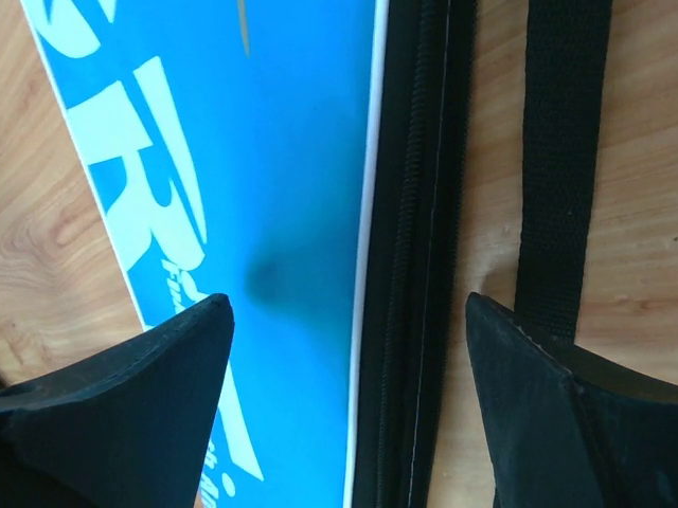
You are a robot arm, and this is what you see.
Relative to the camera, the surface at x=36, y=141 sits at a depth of 0.297 metres.
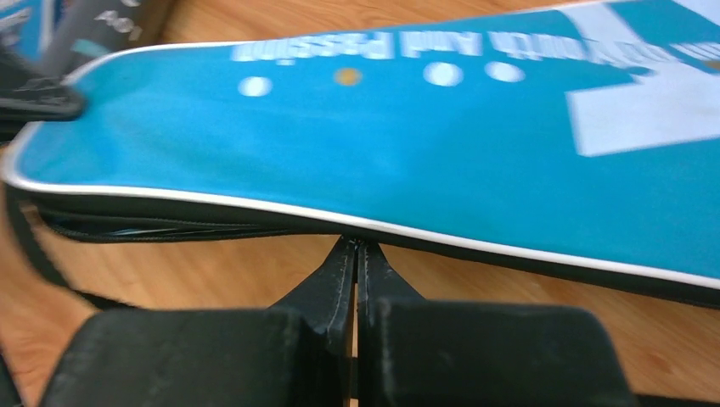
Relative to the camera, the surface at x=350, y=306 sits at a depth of 0.081 metres.
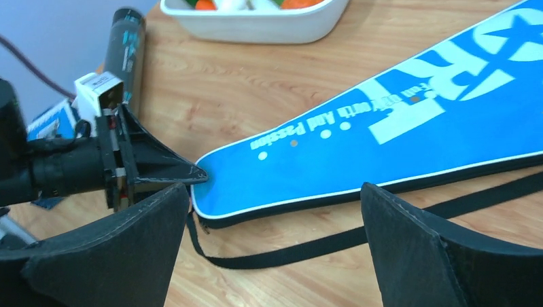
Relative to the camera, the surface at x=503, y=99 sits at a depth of 0.316 metres.
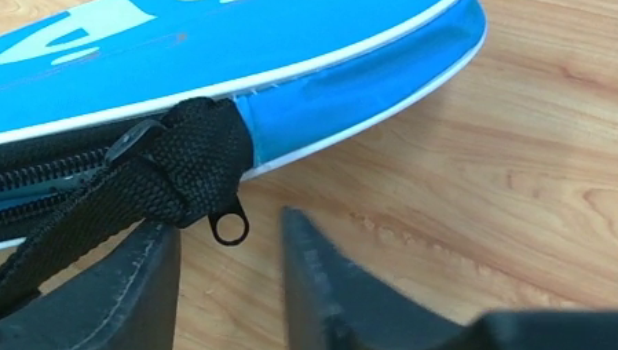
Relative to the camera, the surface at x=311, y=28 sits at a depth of 0.178 metres.
